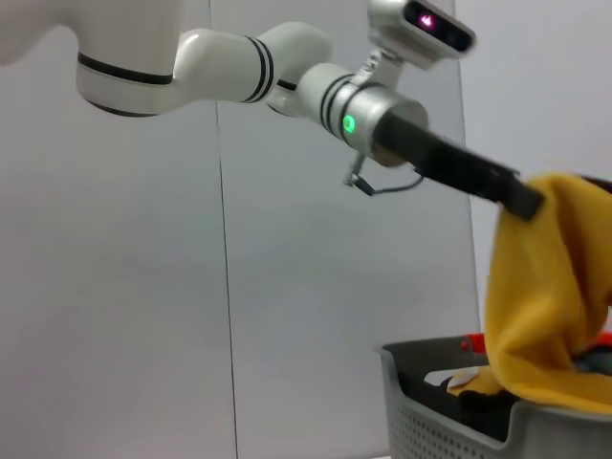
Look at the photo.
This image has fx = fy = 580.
* **depth to point column 459, row 221:** 92 cm.
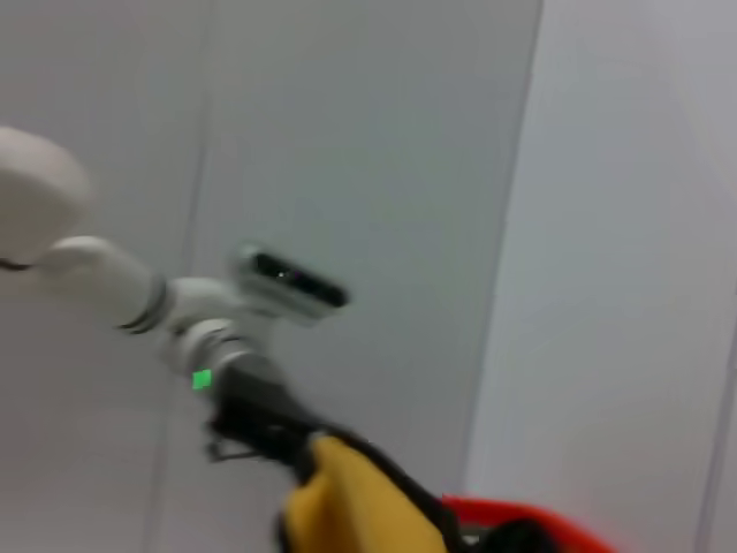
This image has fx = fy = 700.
* **depth to point column 276, row 509:** 85 cm.
